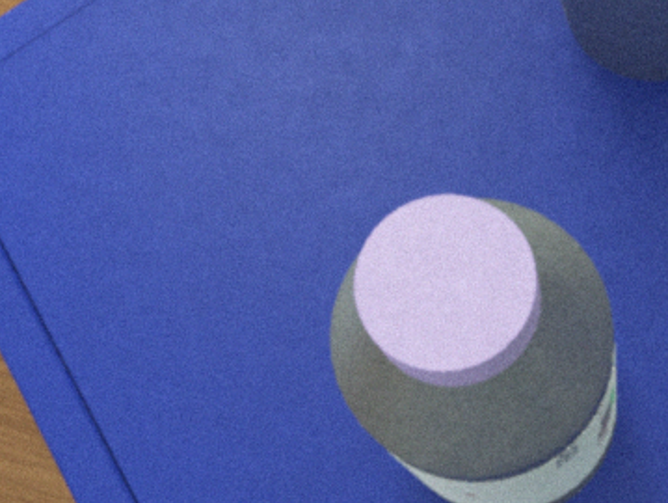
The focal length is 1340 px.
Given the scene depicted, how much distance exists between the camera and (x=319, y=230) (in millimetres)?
356

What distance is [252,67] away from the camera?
0.374 m

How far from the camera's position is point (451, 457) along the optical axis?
0.244 m

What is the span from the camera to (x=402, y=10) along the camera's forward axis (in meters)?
0.370

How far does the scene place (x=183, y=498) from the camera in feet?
1.126

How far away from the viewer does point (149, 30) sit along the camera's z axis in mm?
384
